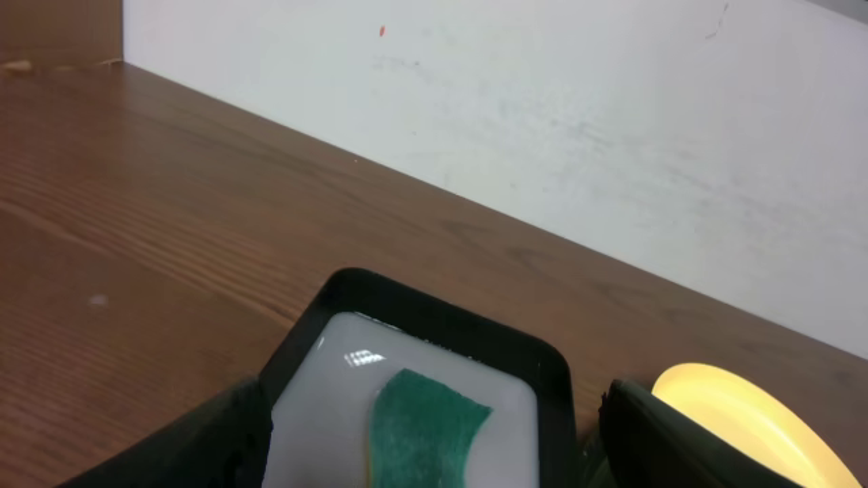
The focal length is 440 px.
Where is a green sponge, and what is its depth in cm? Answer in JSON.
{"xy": [426, 420], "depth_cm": 25.3}
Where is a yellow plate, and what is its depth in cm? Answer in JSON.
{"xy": [712, 395], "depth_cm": 36.5}
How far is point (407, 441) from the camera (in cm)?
24.1
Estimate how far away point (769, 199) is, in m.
0.538
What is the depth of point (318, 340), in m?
0.312
